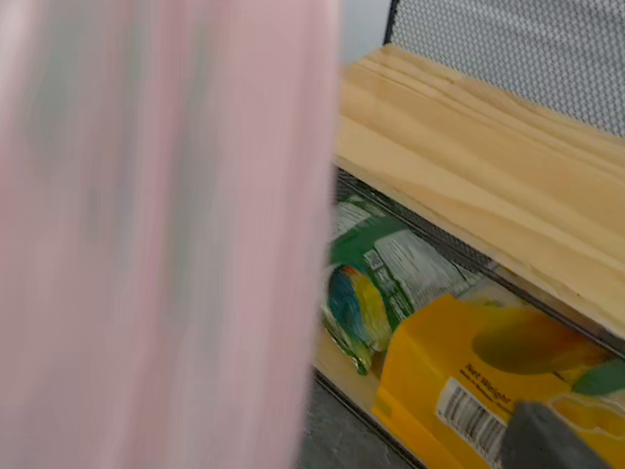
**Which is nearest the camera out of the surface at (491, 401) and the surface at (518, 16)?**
The surface at (491, 401)

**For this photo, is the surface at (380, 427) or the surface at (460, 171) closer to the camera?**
The surface at (460, 171)

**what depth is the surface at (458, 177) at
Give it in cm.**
32.3 centimetres

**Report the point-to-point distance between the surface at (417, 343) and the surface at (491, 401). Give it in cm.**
4.6 centimetres

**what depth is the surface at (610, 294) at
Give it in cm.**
27.4 centimetres

